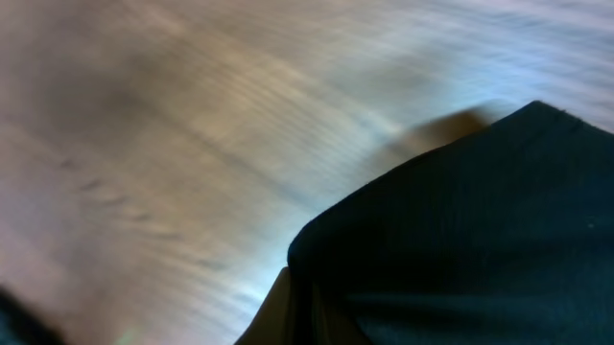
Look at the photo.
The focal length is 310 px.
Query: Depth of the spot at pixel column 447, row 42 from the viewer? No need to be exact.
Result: 18 centimetres
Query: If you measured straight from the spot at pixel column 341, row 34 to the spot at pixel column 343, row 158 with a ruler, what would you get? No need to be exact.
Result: 8 centimetres
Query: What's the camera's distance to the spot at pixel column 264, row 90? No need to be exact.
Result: 22 centimetres
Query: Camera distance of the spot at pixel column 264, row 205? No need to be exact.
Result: 23 centimetres
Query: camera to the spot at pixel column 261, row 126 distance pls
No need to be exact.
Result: 22 centimetres
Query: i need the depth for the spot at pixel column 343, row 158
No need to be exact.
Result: 21 centimetres
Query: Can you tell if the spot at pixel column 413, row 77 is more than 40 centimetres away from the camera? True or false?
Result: false
